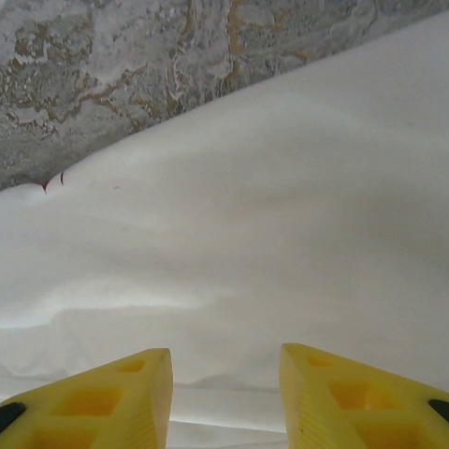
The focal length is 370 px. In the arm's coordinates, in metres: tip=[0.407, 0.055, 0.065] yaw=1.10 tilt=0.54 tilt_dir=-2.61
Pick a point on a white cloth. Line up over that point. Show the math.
White cloth: at (329, 208)
Spot straight below the gripper: (284, 300)
Error right in the picture ≈ 0.017 m
Error up in the picture ≈ 0.035 m
Picture right, in the arm's axes = (cos(yaw), sin(yaw)) = (cos(1.10), sin(1.10)) = (0.454, 0.891)
Picture up, in the arm's axes = (-sin(yaw), cos(yaw)) = (-0.891, 0.454)
Move = error right × picture right + error up × picture up = 0.017 × (0.454, 0.891) + 0.035 × (-0.891, 0.454) = (-0.023, 0.031) m
Goal = tip + move = (0.407, 0.055) + (-0.023, 0.031) = (0.384, 0.086) m
Length of the move = √((-0.023)² + 0.031²) = 0.039 m
Already lined up (within 0.02 m)? 0.039 ≥ 0.02, so no
